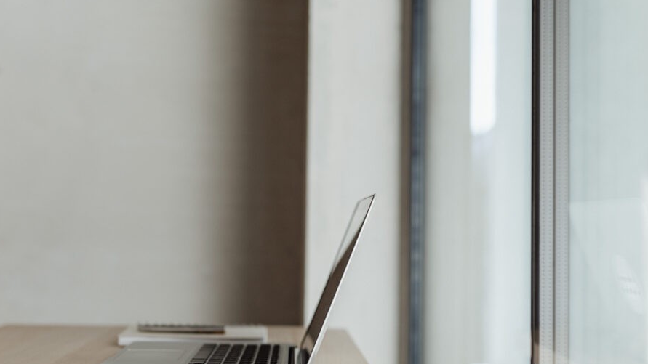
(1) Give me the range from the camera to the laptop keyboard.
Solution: 1.30 metres.
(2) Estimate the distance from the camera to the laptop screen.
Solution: 1.20 metres.
